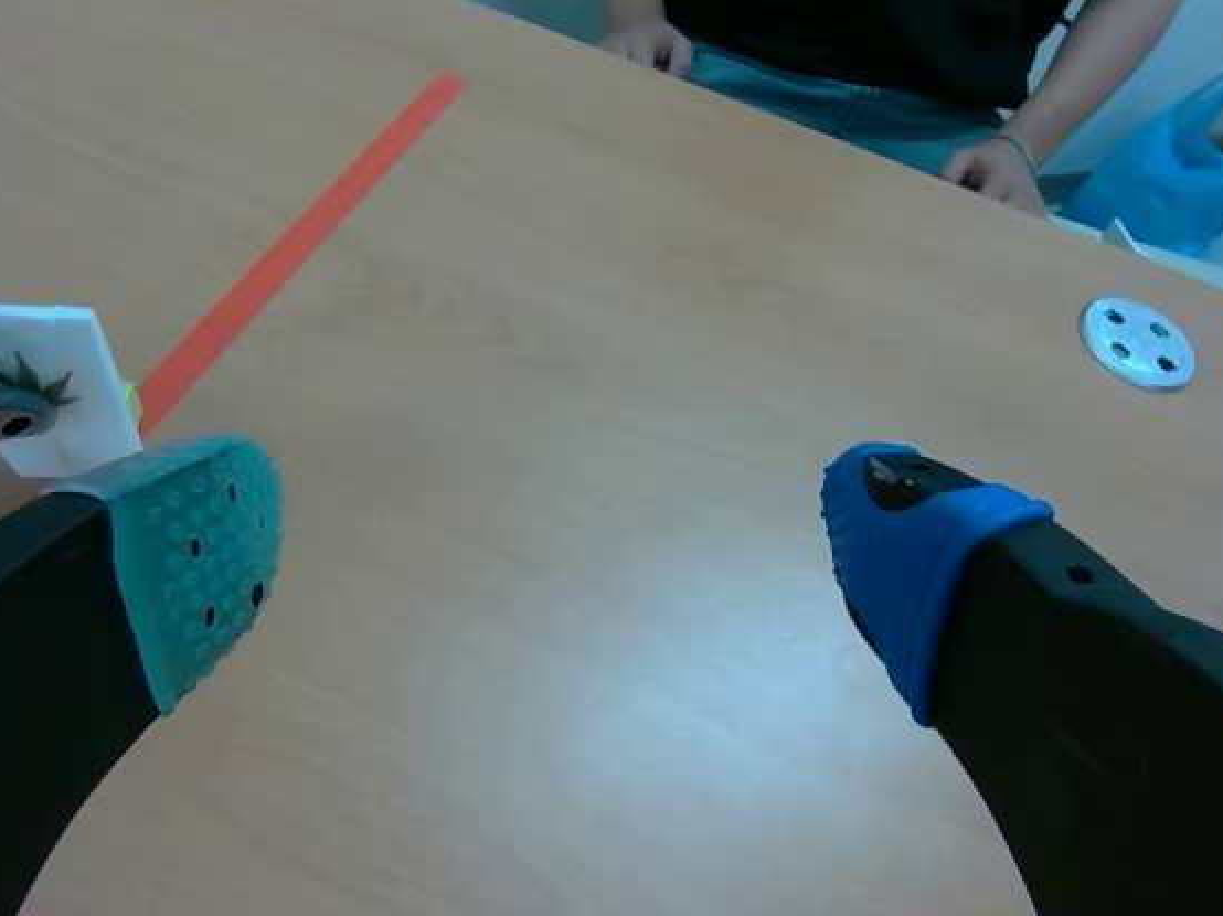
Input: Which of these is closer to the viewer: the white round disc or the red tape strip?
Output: red tape strip
